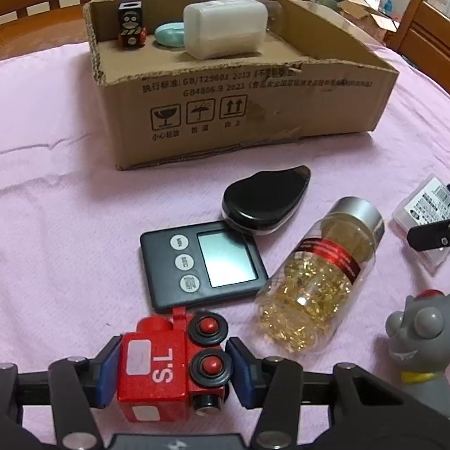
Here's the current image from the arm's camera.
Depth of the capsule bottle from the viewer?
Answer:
15.0 centimetres.
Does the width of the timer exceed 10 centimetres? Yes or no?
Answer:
No.
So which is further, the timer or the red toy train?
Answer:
The timer.
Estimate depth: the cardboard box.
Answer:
20.3 centimetres.
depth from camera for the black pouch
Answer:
19.7 centimetres.
